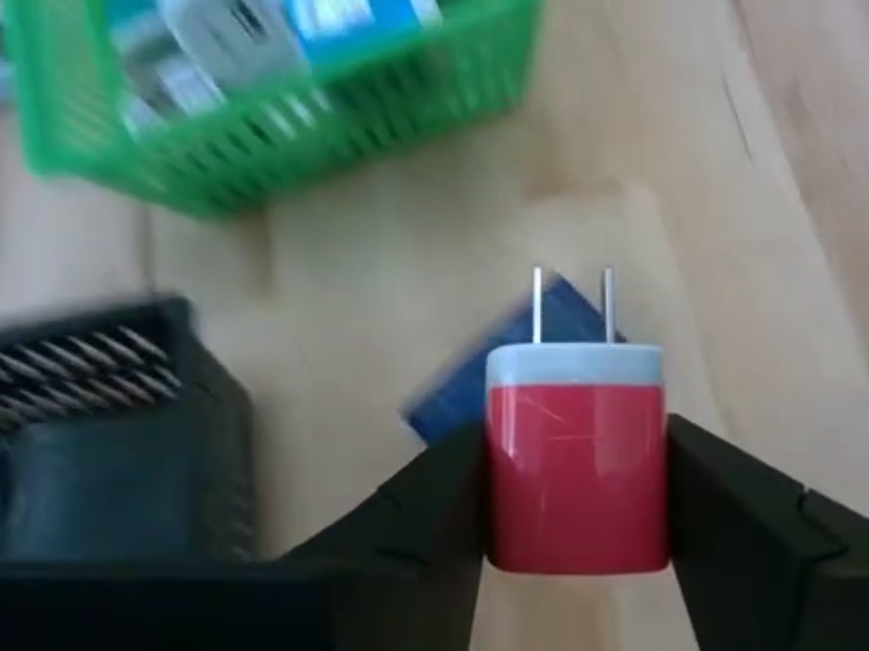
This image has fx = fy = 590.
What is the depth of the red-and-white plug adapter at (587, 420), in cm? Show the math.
Actual size ≈ 2.7 cm
Edges: (488, 422), (663, 419)
Size in the image = sqrt((663 - 488)^2 + (422 - 419)^2) = 175 px
Depth = focal length * actual size / size in the image = 590 * 2.7 / 175 = 9.1 cm
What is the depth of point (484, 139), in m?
0.20
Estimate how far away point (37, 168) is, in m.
0.15
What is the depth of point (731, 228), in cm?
18.8
